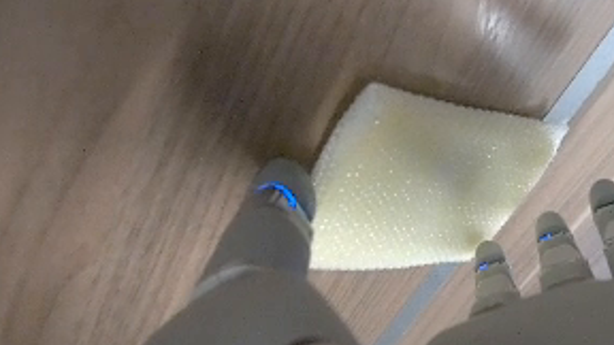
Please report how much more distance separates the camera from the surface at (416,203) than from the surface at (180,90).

3.5 centimeters

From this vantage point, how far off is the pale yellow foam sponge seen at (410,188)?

16.6 centimeters

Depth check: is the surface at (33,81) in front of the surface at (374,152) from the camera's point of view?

Yes

